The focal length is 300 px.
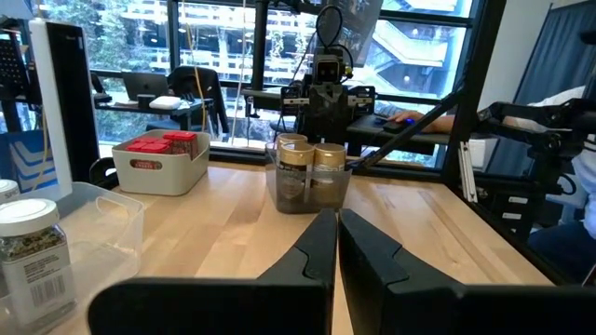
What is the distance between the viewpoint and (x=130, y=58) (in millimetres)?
3067

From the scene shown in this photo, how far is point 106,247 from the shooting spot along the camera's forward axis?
14.59 inches

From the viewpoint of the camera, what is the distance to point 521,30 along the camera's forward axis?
2.43 metres

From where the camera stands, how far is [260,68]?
3.856ft

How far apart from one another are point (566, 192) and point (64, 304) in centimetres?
104.0

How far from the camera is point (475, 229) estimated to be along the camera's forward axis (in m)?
0.54

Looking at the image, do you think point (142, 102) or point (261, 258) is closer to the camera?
point (261, 258)

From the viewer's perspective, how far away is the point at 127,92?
7.277ft

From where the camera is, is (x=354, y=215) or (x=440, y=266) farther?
(x=440, y=266)

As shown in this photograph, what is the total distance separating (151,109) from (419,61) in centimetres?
244.7

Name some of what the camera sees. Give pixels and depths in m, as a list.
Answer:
- tan cup-like jars [307,159]: 0.514 m
- red packets [166,148]: 0.584 m
- white-lidded jars [33,244]: 0.247 m

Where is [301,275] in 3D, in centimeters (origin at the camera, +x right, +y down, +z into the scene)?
(0.0, 2.1, 6.0)

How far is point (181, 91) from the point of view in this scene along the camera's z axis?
2.61m

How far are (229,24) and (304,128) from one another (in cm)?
275.1

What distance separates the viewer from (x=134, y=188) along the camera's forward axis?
0.57 meters

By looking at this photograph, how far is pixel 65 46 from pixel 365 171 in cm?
123.7

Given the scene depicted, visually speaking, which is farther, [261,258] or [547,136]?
[547,136]

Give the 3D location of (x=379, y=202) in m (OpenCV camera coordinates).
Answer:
(0.161, 0.064, 0.616)
